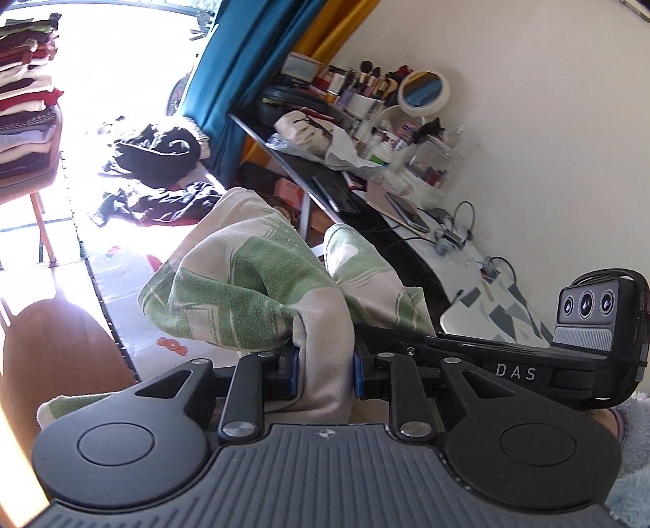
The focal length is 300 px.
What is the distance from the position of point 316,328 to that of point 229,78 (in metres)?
1.05

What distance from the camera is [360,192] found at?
2.597 feet

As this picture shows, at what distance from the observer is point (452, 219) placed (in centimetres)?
104.5

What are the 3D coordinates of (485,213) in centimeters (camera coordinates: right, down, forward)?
(57.0, -20.4, 97.3)

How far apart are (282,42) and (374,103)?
0.40 m

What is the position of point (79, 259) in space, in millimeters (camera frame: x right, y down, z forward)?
(-512, -22, 478)

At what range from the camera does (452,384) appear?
78 mm

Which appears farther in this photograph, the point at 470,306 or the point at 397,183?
the point at 397,183

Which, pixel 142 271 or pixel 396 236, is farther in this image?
pixel 396 236

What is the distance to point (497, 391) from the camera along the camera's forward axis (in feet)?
0.24

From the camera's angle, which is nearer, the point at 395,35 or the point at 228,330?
the point at 228,330

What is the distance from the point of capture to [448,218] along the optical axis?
103.6 centimetres

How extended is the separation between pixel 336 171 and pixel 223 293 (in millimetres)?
815

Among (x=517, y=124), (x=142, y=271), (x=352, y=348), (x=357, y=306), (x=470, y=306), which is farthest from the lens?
(x=517, y=124)

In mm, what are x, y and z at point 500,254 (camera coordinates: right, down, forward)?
(624, -54, 960)

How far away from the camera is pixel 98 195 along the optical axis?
24.71 inches

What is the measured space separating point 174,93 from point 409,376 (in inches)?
94.28

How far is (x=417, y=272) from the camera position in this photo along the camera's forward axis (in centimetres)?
65.3

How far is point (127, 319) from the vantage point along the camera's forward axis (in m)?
0.47

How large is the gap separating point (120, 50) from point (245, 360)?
8.411 feet

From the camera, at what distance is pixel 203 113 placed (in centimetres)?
93.8

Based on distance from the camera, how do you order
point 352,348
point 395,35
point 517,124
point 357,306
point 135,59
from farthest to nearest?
point 135,59 → point 395,35 → point 517,124 → point 357,306 → point 352,348

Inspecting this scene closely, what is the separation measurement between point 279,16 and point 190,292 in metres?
1.00
